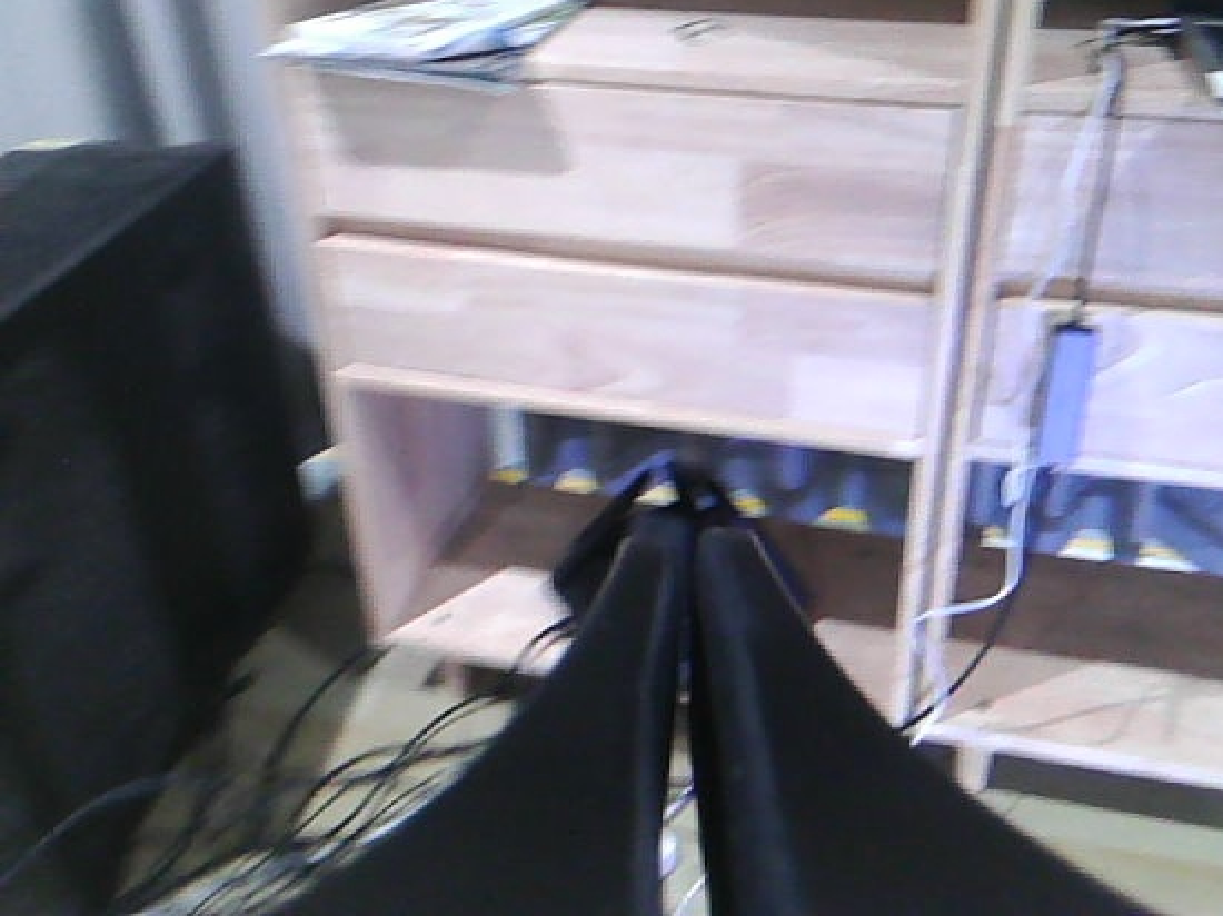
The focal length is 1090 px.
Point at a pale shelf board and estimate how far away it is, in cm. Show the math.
Pixel: (388, 381)
Edges: (334, 373), (921, 448)
Size in pixels = √((921 − 334)² + (448 − 373)²) = 592 px
Real size ≈ 56.0 cm
Depth = focal length × real size ÷ size in pixels = 1090 × 56.0 ÷ 592 = 103.1 cm
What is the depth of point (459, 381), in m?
1.04
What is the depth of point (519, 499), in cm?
145.6
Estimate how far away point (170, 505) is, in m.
1.15
